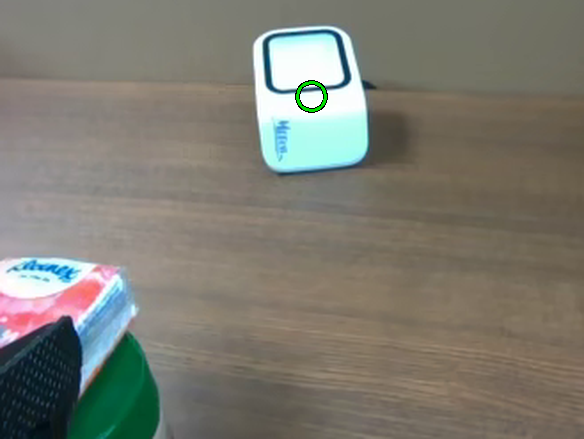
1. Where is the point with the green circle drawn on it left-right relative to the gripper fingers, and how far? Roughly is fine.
40 millimetres left
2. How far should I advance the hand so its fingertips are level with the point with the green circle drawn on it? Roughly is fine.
374 millimetres
